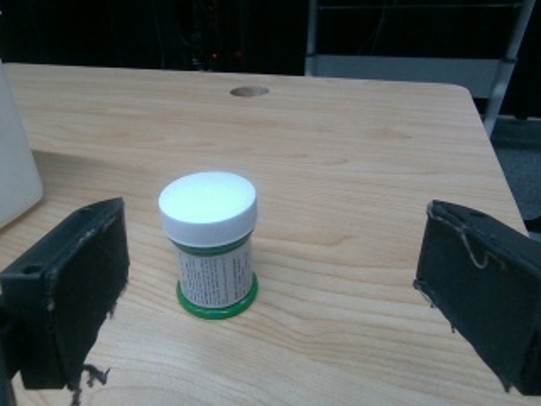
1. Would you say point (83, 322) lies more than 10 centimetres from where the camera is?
nope
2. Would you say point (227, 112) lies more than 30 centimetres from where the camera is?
yep
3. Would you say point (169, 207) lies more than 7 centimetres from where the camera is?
yep
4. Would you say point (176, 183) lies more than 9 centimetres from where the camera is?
yep
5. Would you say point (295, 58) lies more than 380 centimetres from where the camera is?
nope
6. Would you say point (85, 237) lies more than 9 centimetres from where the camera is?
nope
